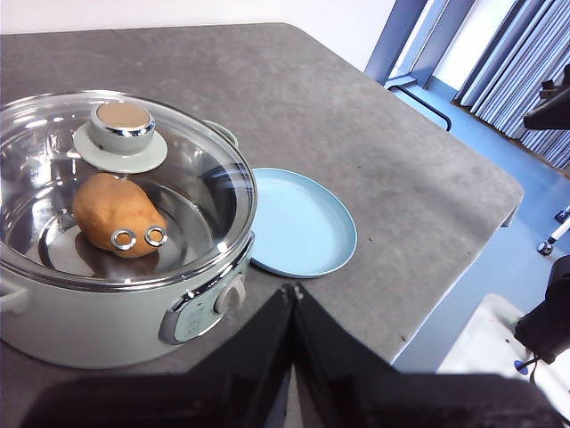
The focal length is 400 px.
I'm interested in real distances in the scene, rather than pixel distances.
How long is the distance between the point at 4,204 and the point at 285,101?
585 mm

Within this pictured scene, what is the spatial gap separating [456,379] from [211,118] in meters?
0.697

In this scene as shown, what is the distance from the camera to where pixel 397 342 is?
49.1 cm

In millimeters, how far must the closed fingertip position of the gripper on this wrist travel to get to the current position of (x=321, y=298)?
380

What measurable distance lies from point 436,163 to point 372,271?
1.283 ft

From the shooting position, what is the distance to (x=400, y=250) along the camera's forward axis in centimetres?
61.6

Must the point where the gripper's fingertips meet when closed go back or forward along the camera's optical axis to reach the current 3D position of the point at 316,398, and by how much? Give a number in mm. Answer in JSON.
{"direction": "back", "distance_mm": 48}

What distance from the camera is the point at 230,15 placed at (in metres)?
1.027

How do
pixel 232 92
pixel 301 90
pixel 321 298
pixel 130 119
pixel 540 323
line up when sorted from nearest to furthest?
pixel 130 119, pixel 321 298, pixel 540 323, pixel 232 92, pixel 301 90

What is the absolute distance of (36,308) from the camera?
11.05 inches

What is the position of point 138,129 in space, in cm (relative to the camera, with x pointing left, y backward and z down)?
(11.7, -31.0, -6.5)

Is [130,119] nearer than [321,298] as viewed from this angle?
Yes

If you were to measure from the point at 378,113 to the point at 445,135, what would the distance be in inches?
6.86

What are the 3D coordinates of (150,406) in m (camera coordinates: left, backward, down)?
(0.018, -0.052, 0.025)

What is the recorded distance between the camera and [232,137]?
18.66 inches

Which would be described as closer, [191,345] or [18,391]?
[18,391]

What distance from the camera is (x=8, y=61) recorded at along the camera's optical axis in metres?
0.639

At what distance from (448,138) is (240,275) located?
0.767m

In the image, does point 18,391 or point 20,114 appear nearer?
point 18,391

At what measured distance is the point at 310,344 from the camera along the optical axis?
0.295ft

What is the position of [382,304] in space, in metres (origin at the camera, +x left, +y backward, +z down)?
(-0.118, -0.527, 0.117)

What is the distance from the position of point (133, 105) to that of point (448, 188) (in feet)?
2.081

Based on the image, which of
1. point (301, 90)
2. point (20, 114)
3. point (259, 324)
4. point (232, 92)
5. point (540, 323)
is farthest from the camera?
point (301, 90)

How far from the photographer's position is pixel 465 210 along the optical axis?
0.753 metres

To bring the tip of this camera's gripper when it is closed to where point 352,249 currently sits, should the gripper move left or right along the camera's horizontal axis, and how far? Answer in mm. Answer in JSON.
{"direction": "right", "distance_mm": 82}

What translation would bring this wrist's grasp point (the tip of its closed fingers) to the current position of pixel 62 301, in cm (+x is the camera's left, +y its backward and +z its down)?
(15.5, -14.2, 3.2)

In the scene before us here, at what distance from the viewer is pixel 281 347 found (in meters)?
0.102
